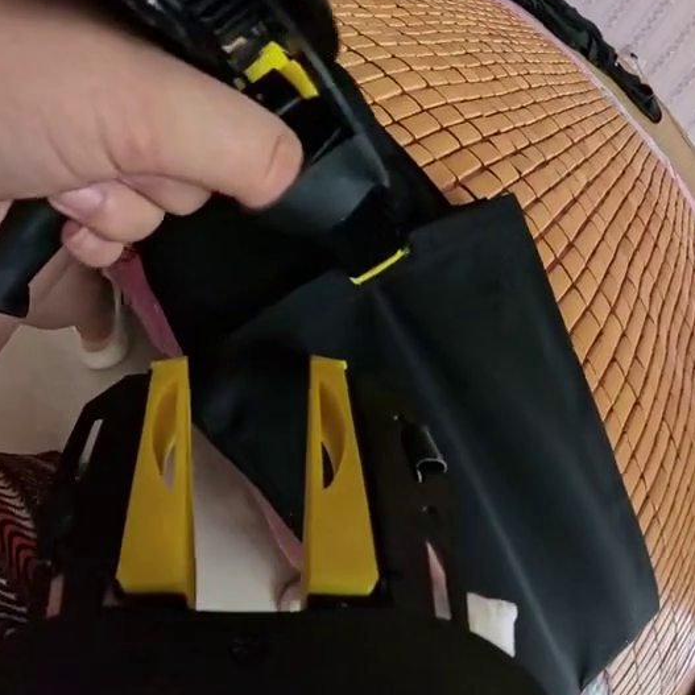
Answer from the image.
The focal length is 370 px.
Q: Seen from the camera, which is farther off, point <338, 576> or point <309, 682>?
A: point <338, 576>
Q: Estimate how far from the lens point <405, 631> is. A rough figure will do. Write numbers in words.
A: forty-eight millimetres
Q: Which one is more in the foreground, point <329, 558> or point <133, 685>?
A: point <133, 685>
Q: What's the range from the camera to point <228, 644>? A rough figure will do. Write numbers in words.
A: forty-one millimetres
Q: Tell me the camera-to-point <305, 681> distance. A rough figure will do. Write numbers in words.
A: thirty-nine millimetres
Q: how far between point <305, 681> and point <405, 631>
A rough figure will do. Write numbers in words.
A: seventeen millimetres
